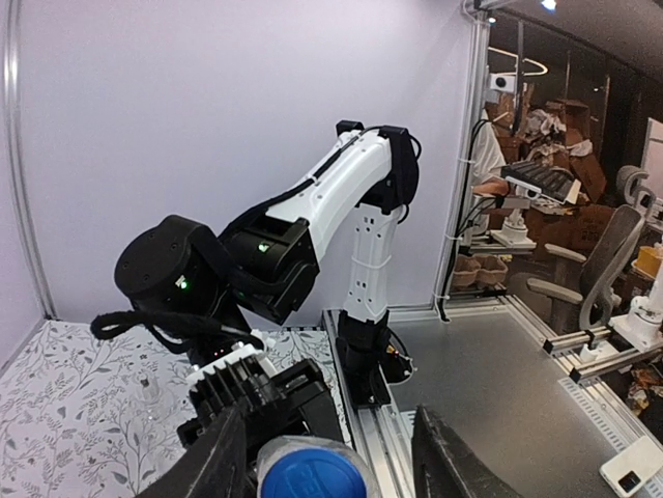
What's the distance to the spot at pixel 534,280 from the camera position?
It's roughly 130.8 centimeters from the lens.
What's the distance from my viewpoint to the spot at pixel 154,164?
65.3 centimeters, roughly.
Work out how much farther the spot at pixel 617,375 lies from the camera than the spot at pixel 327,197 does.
About 26.9 centimeters.
